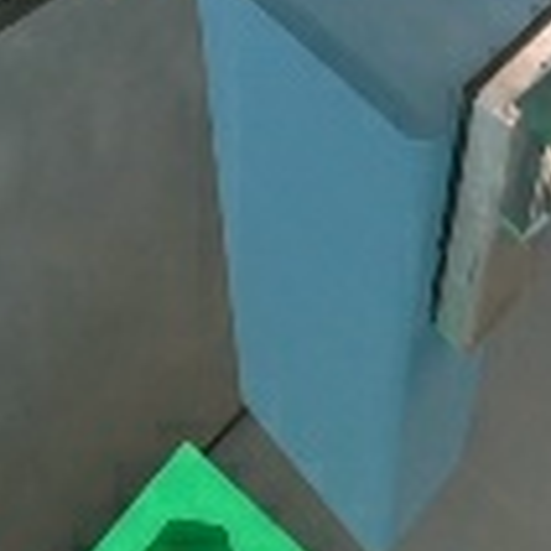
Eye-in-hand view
how far away is point x=7, y=486 from the camera in this shot
Round it.

0.42 meters

Could you estimate how far point x=444, y=376 is from the camera? Round it.

0.16 meters

Point x=106, y=397 nearer to the lens than point x=267, y=163? Return a boolean.

false

How far off is point x=49, y=501 from whoever took this picture? Round it.

0.43 meters

How far into the scene is point x=153, y=293, counting from the camera? Round it.

0.47 meters

Give the depth of point x=179, y=241 relative to the camera. Round it.

0.48 meters

